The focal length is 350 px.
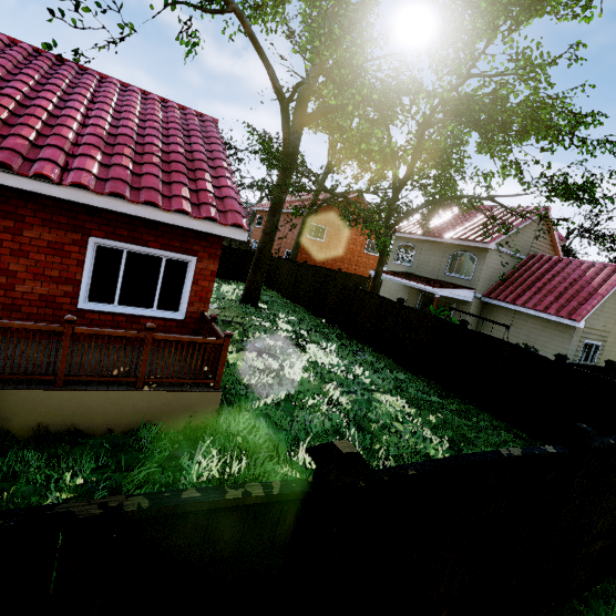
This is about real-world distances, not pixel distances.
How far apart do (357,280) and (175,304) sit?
79.3ft

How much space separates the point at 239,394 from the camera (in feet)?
27.2

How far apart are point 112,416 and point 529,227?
2443 centimetres

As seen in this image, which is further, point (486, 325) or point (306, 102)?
point (486, 325)

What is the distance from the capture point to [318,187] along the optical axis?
28.9 metres

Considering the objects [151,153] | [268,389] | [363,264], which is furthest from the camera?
[363,264]

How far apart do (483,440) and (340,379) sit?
4.04 meters

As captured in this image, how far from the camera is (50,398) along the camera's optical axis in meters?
5.22

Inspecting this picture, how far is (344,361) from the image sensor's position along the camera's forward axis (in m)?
12.5

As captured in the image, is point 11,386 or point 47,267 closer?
point 11,386

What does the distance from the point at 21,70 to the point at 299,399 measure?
9.84 meters

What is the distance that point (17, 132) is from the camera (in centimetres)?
584

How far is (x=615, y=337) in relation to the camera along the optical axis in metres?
20.0

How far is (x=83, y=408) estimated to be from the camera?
547cm

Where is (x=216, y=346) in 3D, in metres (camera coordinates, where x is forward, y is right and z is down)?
(6.86, -1.76, 0.73)

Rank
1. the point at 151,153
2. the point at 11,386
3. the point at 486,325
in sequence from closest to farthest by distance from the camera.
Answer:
the point at 11,386
the point at 151,153
the point at 486,325

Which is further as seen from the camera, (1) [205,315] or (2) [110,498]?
(1) [205,315]

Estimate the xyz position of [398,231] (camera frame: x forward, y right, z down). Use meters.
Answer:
(26.64, 6.84, -5.84)

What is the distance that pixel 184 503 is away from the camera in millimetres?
1702

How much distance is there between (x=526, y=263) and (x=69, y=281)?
2407cm

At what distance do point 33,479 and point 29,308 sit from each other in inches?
128

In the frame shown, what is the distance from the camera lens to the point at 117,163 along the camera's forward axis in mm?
6604

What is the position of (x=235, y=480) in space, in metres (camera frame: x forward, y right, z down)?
(5.40, -1.08, 2.56)
